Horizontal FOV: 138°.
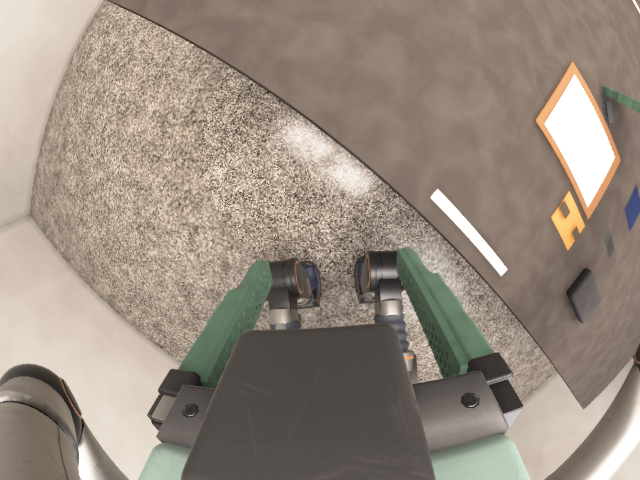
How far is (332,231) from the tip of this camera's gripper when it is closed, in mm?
899

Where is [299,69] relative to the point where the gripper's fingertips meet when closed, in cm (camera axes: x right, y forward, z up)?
(-3.2, 9.6, 21.4)

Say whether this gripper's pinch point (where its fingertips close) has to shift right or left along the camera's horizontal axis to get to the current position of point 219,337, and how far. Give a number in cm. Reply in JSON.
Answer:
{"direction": "left", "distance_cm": 4.8}

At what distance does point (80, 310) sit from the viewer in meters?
1.093

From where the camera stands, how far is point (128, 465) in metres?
0.680

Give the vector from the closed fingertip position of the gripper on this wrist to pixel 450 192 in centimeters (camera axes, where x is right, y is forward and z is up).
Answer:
(15.6, 13.7, 7.7)

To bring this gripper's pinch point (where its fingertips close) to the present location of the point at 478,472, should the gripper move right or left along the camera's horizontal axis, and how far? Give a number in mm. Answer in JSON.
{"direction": "right", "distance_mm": 21}

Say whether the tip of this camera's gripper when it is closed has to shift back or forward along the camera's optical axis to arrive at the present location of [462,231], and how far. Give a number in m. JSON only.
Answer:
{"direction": "forward", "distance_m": 0.151}

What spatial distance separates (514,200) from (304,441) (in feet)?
1.304

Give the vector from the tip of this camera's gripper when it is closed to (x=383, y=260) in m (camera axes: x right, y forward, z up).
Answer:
(0.151, 0.489, -0.035)

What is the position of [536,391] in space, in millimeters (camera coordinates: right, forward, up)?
(1801, 1437, -1260)

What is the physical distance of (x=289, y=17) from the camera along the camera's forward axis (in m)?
0.240

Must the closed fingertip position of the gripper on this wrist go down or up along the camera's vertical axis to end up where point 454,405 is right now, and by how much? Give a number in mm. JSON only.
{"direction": "down", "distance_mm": 20}

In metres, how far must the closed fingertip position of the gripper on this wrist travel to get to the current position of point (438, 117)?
0.237

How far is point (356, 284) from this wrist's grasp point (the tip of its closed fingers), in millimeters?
975

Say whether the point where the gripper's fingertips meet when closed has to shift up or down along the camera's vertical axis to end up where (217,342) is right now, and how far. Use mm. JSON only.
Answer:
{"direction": "down", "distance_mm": 23}

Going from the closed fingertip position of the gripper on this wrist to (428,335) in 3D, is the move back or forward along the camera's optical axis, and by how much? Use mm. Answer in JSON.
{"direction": "back", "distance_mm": 67}

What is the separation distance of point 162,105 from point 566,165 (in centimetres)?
130.9

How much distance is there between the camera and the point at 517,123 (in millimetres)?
266

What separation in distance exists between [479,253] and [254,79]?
0.374 m
